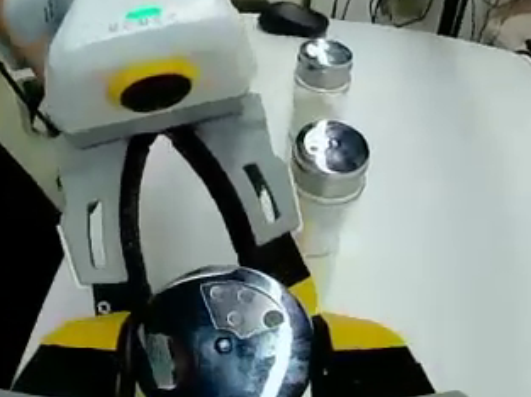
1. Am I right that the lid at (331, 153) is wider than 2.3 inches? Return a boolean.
false
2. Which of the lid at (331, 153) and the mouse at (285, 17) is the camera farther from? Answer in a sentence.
The more distant is the mouse.
